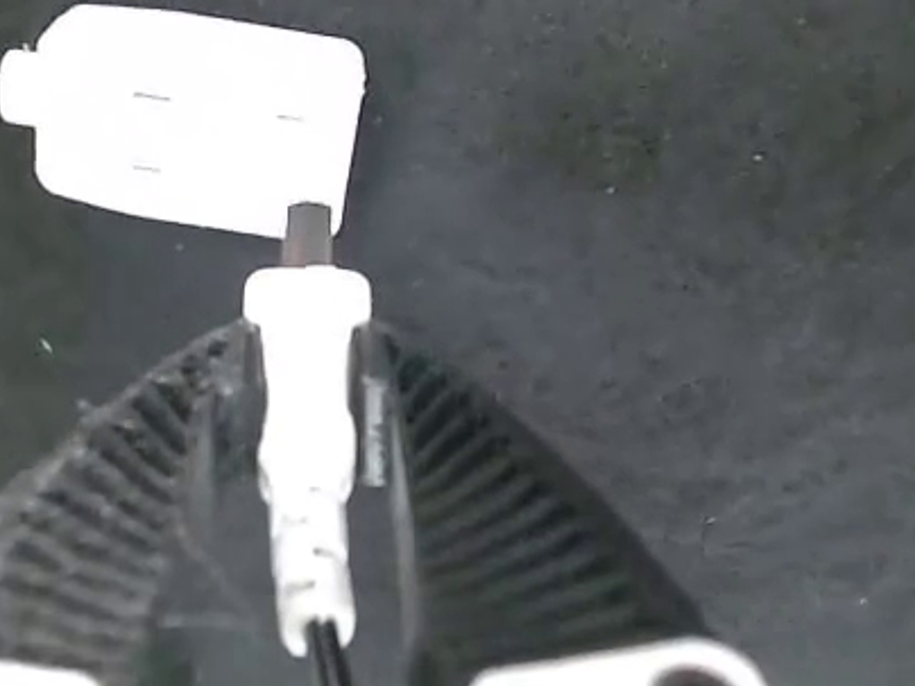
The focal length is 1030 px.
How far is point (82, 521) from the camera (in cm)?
9.5
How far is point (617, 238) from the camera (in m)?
0.179
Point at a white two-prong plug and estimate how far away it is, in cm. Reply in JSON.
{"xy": [304, 438], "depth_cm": 12.5}
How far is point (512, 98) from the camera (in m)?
0.169
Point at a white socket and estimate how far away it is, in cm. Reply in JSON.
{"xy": [193, 121], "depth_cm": 15.8}
